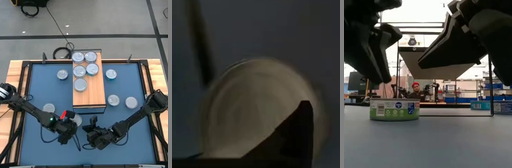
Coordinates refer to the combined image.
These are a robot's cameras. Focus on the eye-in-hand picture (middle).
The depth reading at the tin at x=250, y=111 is 7 inches.
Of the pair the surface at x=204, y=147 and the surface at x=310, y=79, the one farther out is the surface at x=204, y=147.
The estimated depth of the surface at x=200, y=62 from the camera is 8 inches.
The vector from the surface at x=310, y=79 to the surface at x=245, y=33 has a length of 3 inches.
